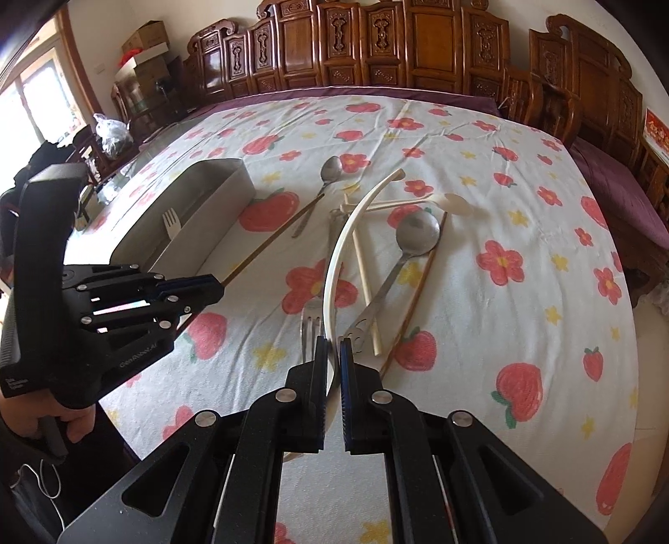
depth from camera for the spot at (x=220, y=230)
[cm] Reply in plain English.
I'd say 28.3 cm.
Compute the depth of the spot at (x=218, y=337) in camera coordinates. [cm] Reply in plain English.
Estimated at 21.6 cm.
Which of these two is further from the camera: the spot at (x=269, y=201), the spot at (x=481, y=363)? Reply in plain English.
Farther: the spot at (x=269, y=201)
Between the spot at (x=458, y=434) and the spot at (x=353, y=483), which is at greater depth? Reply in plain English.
The spot at (x=353, y=483) is farther.
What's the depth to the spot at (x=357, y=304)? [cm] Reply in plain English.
Close to 21.4 cm.
